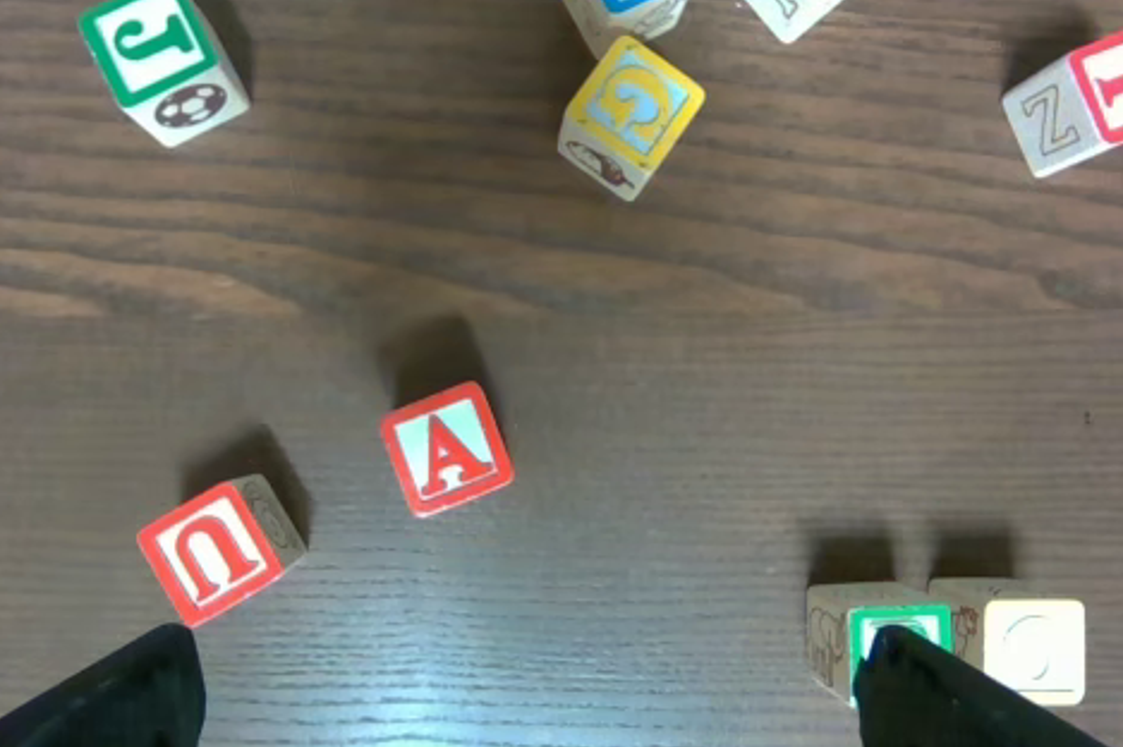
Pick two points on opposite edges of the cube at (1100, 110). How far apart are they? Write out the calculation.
Actual span ≈ 2.9 cm
Edges: (1075, 53), (1115, 145)
Span in pixels = √((1115 − 1075)² + (145 − 53)²) = 100 px
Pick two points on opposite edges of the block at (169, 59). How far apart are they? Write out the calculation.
Actual span ≈ 3.2 cm
Edges: (113, 90), (214, 35)
Span in pixels = √((214 − 113)² + (90 − 35)²) = 115 px
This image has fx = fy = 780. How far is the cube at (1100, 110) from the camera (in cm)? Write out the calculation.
Depth = focal length × actual span / span in pixels = 780 × 2.9 / 100 = 22.6 cm
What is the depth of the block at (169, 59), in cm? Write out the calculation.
Depth = focal length × actual span / span in pixels = 780 × 3.2 / 115 = 21.7 cm
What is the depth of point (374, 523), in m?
0.243
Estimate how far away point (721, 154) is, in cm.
25.1
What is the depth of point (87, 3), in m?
0.243
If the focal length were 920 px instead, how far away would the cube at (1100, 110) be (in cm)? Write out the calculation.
Depth = focal length × actual span / span in pixels = 920 × 2.9 / 100 = 26.7 cm
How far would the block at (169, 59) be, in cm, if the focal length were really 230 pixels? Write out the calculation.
Depth = focal length × actual span / span in pixels = 230 × 3.2 / 115 = 6.4 cm
